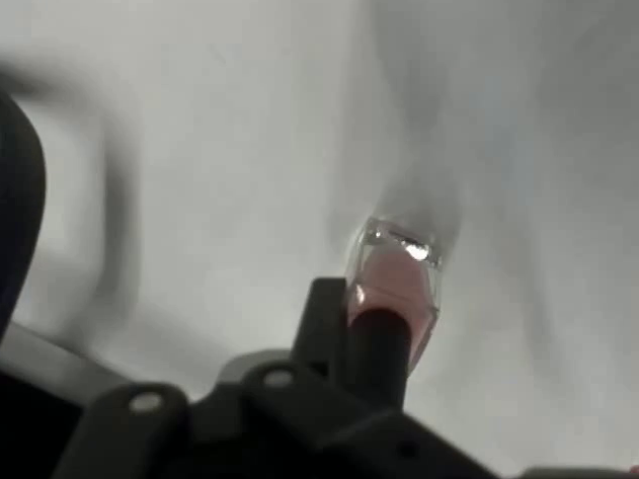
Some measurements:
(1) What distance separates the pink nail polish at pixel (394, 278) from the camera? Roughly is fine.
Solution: It's roughly 22cm from the lens.
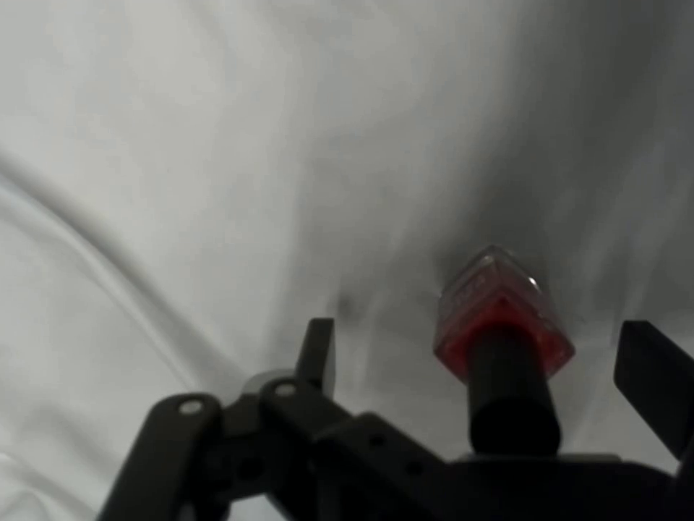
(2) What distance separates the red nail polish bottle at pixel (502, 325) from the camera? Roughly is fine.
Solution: It's roughly 13cm from the lens.
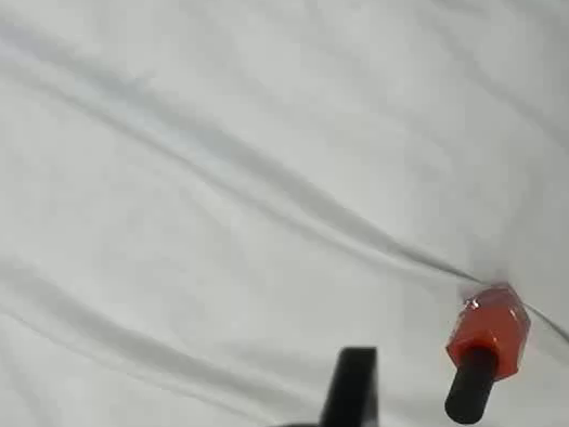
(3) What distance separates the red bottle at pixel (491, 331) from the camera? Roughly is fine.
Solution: It's roughly 36cm from the lens.
